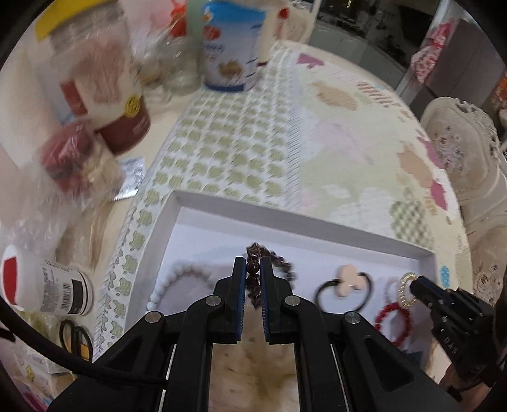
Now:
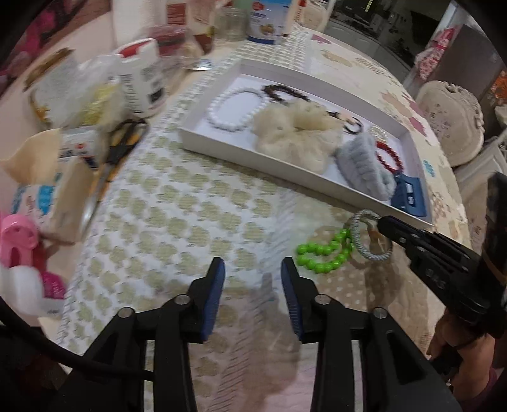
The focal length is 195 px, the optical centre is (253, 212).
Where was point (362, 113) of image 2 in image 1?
[376, 248]
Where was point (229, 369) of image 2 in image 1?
out of view
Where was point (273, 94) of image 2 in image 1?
hidden
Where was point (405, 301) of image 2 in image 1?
out of view
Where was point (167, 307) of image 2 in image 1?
on the gripper
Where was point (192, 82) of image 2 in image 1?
[115, 237]
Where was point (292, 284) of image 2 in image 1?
on the gripper
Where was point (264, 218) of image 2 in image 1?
out of view
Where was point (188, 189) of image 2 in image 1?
out of view
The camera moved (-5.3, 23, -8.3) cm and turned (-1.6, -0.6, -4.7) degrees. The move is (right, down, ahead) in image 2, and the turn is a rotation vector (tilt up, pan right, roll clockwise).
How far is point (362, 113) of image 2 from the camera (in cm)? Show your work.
In image 1: (376, 248)
Lens distortion: too large to triangulate
Estimated depth ≈ 28.1 cm
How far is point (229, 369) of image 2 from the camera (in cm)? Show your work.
In image 1: out of view, so can't triangulate
Estimated depth ≈ 12.7 cm
